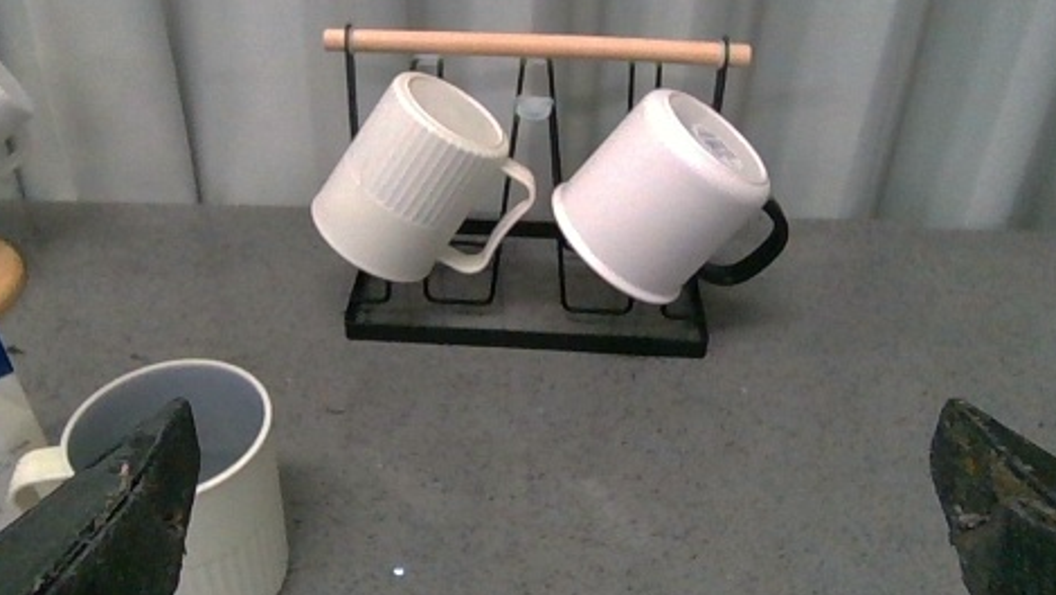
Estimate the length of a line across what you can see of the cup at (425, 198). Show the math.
Actual size: about 11.6 cm
Edges: (374, 275), (485, 109)
Size in pixels = sqrt((485 - 374)^2 + (275 - 109)^2) = 200 px
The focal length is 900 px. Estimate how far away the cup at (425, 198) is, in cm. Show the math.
Depth = focal length * actual size / size in pixels = 900 * 11.6 / 200 = 52.2 cm
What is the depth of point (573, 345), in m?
0.557
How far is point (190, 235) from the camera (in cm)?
67.3
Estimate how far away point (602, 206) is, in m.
0.487
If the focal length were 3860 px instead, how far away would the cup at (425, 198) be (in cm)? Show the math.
Depth = focal length * actual size / size in pixels = 3860 * 11.6 / 200 = 223.9 cm
